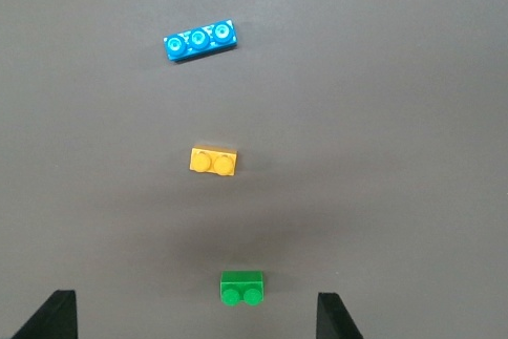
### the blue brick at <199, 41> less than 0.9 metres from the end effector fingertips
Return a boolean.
true

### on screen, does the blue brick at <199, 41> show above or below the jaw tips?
above

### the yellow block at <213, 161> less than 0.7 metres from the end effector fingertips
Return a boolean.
true

